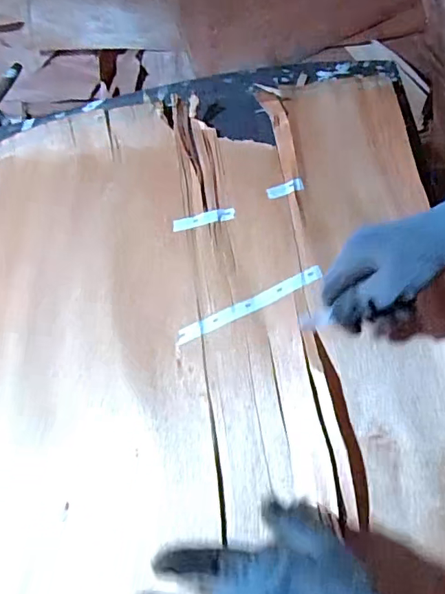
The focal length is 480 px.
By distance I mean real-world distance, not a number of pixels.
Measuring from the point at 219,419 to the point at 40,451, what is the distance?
0.16 m

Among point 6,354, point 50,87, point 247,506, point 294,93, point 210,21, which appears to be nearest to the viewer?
point 247,506

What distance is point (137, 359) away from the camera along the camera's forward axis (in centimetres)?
44.5

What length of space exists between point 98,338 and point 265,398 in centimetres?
16.5

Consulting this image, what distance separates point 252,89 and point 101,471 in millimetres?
428

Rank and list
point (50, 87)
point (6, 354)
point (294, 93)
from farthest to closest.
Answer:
point (50, 87) → point (294, 93) → point (6, 354)

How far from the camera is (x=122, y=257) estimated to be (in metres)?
0.48

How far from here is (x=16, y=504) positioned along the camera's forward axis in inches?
16.57

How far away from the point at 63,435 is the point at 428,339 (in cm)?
33.5

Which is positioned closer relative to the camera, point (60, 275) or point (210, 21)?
point (60, 275)

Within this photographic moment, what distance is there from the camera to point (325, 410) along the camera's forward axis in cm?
39.8

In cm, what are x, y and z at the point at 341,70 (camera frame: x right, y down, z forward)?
(14.3, -26.9, 55.5)

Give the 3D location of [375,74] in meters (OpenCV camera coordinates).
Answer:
(0.182, -0.262, 0.546)

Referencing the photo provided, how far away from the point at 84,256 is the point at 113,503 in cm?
23.0

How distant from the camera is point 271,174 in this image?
498mm

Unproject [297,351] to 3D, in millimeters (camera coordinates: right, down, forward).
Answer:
(68, 48, 421)

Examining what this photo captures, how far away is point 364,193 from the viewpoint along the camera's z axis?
48.3cm

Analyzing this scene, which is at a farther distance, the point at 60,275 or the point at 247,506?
the point at 60,275

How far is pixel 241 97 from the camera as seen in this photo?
54.8 cm

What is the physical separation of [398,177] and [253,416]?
28.7 centimetres

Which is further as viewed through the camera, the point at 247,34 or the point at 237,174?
the point at 247,34

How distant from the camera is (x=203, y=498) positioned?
0.39m

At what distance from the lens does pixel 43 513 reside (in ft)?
1.35
